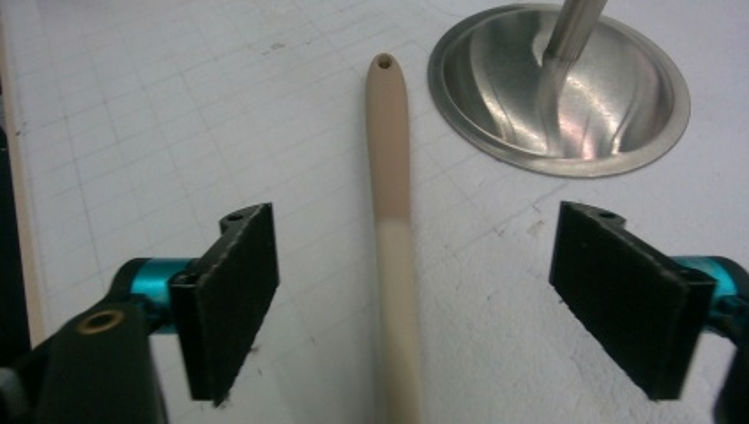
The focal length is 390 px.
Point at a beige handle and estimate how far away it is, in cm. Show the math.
Pixel: (394, 219)
Edges: (376, 240), (413, 237)
Apparent size = √((413 - 376)² + (240 - 237)²) = 37 px
Real size ≈ 1.7 cm
Depth = focal length × real size / apparent size = 390 × 1.7 / 37 = 17.9 cm
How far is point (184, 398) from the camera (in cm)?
14.7
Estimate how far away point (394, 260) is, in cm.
16.9
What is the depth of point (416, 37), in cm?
25.6
